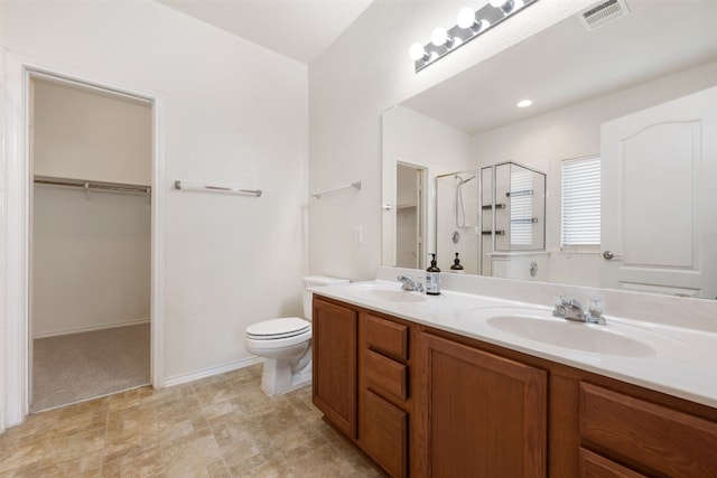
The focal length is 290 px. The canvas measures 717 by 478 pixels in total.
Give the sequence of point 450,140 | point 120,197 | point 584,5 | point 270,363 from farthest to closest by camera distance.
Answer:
point 120,197, point 270,363, point 450,140, point 584,5

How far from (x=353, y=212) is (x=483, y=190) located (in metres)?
1.05

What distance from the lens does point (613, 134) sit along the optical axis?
1.07m

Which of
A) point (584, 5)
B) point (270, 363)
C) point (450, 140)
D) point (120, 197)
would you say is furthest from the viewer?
point (120, 197)

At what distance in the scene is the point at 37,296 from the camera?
9.93 feet

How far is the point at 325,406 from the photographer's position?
1.57m

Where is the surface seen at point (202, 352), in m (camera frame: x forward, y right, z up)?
(2.28, -1.22, -0.88)

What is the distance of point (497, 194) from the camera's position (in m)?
1.43

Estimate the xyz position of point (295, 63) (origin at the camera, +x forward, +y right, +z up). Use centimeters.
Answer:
(277, -60, 168)

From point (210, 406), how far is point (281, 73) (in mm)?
2750

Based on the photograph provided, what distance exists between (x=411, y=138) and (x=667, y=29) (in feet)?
3.62

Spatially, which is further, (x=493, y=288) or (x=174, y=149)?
(x=174, y=149)

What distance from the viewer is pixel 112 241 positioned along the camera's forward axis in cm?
340

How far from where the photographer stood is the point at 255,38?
248 centimetres

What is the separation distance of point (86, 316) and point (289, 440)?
10.4 ft

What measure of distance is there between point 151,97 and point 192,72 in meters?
0.38

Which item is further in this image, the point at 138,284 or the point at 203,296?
the point at 138,284

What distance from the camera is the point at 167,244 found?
2127 millimetres

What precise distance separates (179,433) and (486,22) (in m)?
2.66

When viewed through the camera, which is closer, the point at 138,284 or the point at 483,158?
the point at 483,158

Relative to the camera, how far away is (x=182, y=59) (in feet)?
7.23

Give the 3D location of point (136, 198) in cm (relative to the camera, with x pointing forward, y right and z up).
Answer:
(354, -271, 49)

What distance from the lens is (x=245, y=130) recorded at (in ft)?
8.14
